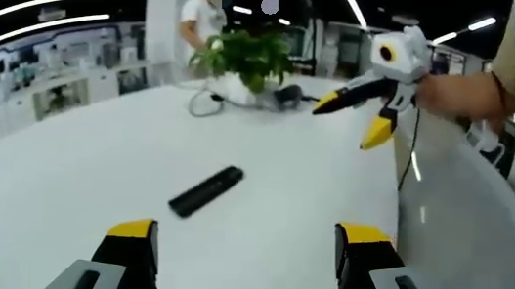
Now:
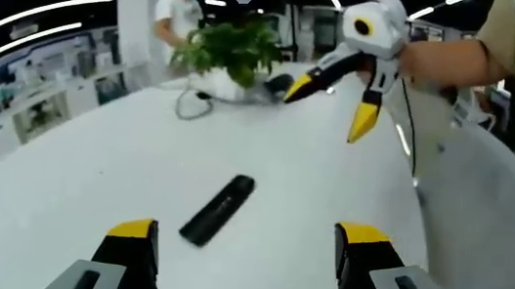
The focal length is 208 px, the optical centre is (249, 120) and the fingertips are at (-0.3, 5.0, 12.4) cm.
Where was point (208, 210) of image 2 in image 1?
[198, 189]
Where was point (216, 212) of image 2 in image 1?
[205, 192]
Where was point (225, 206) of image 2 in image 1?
[214, 188]
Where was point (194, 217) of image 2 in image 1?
[185, 193]
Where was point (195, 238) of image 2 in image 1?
[182, 210]
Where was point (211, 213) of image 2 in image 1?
[200, 192]
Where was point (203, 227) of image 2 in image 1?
[191, 202]
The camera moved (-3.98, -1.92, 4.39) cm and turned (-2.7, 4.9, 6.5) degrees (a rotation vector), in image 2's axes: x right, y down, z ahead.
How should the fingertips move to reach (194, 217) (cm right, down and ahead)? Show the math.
Match in image 1: (185, 193)
Lens distortion: too large to triangulate
Depth ≈ 26.0 cm
Right of the camera ≈ -7.6 cm
Down from the camera ≈ 13.4 cm
Offset = (right, down, depth) − fingertips = (-7.6, 13.4, 26.0) − (-0.3, 5.0, 12.4) = (-7.3, 8.4, 13.6) cm
Between the fingers? no
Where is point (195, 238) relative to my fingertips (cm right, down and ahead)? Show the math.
Match in image 1: (182, 210)
Lens distortion: too large to triangulate
Depth ≈ 22.7 cm
Right of the camera ≈ -6.8 cm
Down from the camera ≈ 14.9 cm
Offset = (right, down, depth) − fingertips = (-6.8, 14.9, 22.7) − (-0.3, 5.0, 12.4) = (-6.5, 9.9, 10.3) cm
Between the fingers? no
